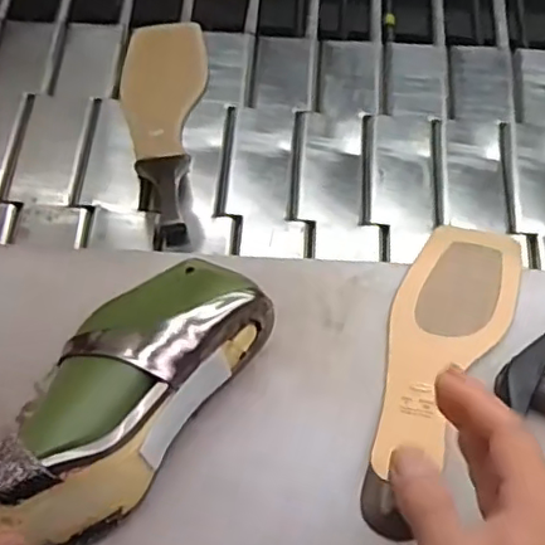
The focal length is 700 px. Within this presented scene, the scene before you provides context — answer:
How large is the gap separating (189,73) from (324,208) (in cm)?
19.3

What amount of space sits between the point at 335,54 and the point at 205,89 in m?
0.136

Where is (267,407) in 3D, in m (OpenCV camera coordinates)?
(-0.004, 0.094, 0.479)

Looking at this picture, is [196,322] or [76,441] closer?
[76,441]

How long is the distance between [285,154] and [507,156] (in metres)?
0.208

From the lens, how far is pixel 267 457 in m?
0.463

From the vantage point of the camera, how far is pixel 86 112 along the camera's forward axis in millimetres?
694

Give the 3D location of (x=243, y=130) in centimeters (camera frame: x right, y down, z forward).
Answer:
(-2.8, -12.9, 68.3)

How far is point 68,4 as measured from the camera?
768mm

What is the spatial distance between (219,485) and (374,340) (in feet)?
0.498

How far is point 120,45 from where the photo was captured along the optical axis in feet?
2.415

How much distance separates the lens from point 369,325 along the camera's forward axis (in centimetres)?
51.3

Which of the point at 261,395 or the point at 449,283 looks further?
the point at 449,283

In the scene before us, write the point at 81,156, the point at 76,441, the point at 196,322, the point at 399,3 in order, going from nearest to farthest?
the point at 76,441 < the point at 196,322 < the point at 81,156 < the point at 399,3

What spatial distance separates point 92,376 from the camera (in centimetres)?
42.6

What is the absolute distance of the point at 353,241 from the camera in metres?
0.622

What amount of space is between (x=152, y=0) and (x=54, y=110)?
0.175 metres

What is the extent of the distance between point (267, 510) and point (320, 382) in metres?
0.097

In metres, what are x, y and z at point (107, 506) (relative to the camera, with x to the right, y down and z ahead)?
(-0.100, 0.142, 0.407)

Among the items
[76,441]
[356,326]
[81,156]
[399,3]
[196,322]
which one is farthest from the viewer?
[399,3]

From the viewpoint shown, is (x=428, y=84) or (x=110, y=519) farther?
(x=428, y=84)

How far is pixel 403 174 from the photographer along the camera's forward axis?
0.662m

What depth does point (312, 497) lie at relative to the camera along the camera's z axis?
1.473 feet
